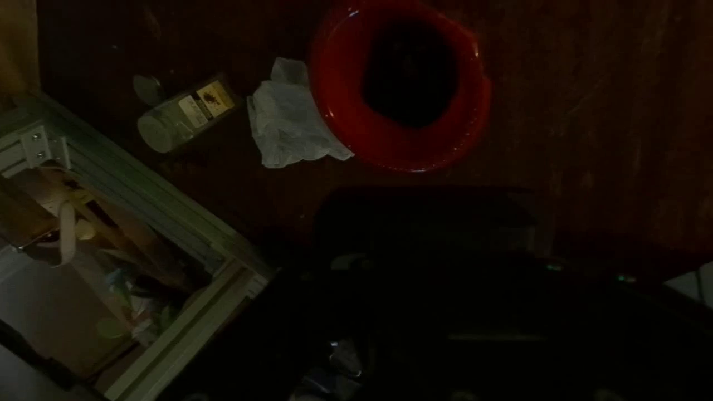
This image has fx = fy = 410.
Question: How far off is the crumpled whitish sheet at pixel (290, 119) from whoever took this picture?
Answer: 43.1 centimetres

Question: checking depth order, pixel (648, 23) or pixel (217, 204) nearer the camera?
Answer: Pixel (648, 23)

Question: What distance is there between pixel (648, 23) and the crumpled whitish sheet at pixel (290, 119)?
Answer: 31.0 centimetres

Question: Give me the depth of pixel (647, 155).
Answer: 31.2 centimetres

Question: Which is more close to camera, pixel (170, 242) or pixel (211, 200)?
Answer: Pixel (211, 200)

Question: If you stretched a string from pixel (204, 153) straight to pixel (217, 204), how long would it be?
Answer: 9.2 centimetres

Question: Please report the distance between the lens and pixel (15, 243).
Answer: 52.5 centimetres

